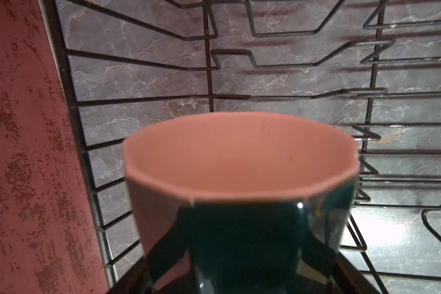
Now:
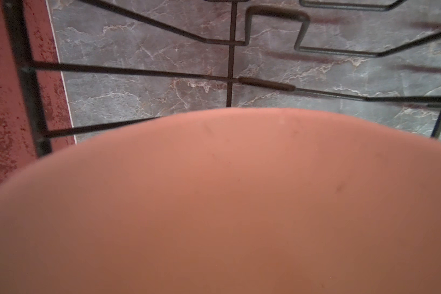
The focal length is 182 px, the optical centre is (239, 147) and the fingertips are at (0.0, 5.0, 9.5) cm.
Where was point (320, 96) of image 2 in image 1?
[283, 99]
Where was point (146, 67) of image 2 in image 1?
[143, 94]
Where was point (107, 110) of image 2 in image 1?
[113, 134]
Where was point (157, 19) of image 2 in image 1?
[148, 57]
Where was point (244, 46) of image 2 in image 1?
[218, 69]
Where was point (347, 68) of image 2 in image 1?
[300, 75]
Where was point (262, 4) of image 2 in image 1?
[228, 37]
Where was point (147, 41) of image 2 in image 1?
[142, 74]
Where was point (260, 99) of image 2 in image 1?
[237, 107]
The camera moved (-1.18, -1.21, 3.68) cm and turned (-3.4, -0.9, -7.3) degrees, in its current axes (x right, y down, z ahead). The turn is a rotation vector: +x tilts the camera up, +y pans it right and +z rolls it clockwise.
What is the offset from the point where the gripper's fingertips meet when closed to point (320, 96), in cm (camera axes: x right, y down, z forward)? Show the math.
Match in image 1: (283, 99)
Lens distortion: small
Without the rotation = (283, 99) rotated by (3.4, 0.9, 7.3) degrees = (293, 93)
Parallax in x = 293 − 320 = -27 px
Pixels from centre = 293 − 239 = 54 px
Depth = (focal length × move right − pixels from centre × move ahead) / parallax = (182 × (-1.18) − 54 × 3.68) / (-27) = (-214.76 − 198.72) / (-27) = -413.48 / (-27) = 15.3 cm
Right of the camera ≈ 6.8 cm
Down from the camera ≈ -4.0 cm
Offset = (right, down, depth) − fingertips = (6.8, -4.0, 15.3) − (0.0, 5.0, 9.5) = (6.8, -9.0, 5.8) cm
Between the fingers? no
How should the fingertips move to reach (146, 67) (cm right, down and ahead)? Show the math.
Match in image 1: (143, 94)
Lens distortion: small
Without the rotation = (143, 94) rotated by (3.4, 0.9, 7.3) degrees = (153, 71)
Parallax in x = 153 − 146 = 7 px, too small to triangulate
Depth ≈ 17.3 cm
Right of the camera ≈ -8.9 cm
Down from the camera ≈ -7.2 cm
Offset = (right, down, depth) − fingertips = (-8.9, -7.2, 17.3) − (0.0, 5.0, 9.5) = (-8.9, -12.2, 7.8) cm
Between the fingers? no
